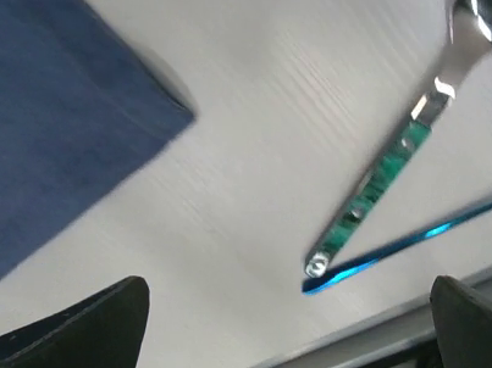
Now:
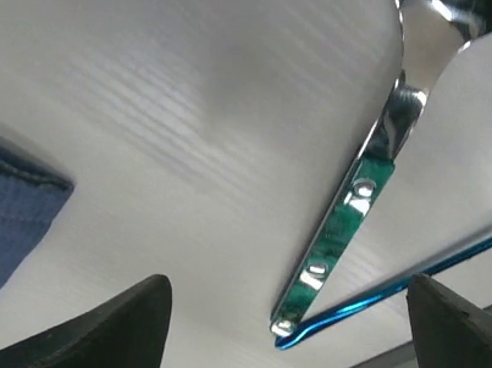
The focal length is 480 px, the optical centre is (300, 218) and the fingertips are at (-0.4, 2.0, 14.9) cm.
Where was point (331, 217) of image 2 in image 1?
[379, 165]
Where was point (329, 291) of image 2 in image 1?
[356, 241]
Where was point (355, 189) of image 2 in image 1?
[400, 145]
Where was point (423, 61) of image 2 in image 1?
[459, 62]
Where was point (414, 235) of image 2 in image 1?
[426, 200]
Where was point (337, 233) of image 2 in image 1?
[379, 180]
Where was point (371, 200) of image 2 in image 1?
[409, 157]
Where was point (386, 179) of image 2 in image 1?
[422, 141]
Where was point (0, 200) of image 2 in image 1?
[149, 116]
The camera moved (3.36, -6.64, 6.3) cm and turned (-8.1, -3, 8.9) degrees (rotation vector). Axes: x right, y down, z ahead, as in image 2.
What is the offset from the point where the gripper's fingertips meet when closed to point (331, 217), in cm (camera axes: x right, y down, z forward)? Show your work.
In image 1: (379, 165)
Lens distortion: small
Corrected for the turn = (379, 165) rotated by (8.1, 3, -8.9) degrees = (393, 80)
Parallax in y = 80 - 217 = -137 px
Pixels from centre = 80 - 218 = -138 px
Depth = (focal length · move down - pixels from centre · move ahead) / parallax = (480 · (-6.64) - (-138) · 6.3) / (-137) = (-3187.2 - (-869.4)) / (-137) = -2317.8 / (-137) = 16.9 cm
Right of the camera = (x - centre x) · depth / focal length = (331 - 300) · 16.9 / 480 = 1.1 cm
Down from the camera = (y - centre y) · depth / focal length = (217 - 218) · 16.9 / 480 = 0.0 cm
From the fingertips = (right, down, depth) - fingertips = (1.1, 0.0, 16.9) - (-0.4, 2.0, 14.9) = (1.5, -2.0, 2.0) cm
Between the fingers? no
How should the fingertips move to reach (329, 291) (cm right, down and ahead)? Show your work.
In image 1: (356, 241)
Lens distortion: small
Corrected for the turn = (356, 241) rotated by (8.1, 3, -8.9) degrees = (380, 162)
Parallax in y = 162 - 291 = -129 px
Pixels from centre = 162 - 218 = -56 px
Depth = (focal length · move down - pixels from centre · move ahead) / parallax = (480 · (-6.64) - (-56) · 6.3) / (-129) = (-3187.2 - (-352.8)) / (-129) = -2834.4 / (-129) = 22.0 cm
Right of the camera = (x - centre x) · depth / focal length = (329 - 300) · 22.0 / 480 = 1.3 cm
Down from the camera = (y - centre y) · depth / focal length = (291 - 218) · 22.0 / 480 = 3.3 cm
From the fingertips = (right, down, depth) - fingertips = (1.3, 3.3, 22.0) - (-0.4, 2.0, 14.9) = (1.7, 1.3, 7.1) cm
Between the fingers? no
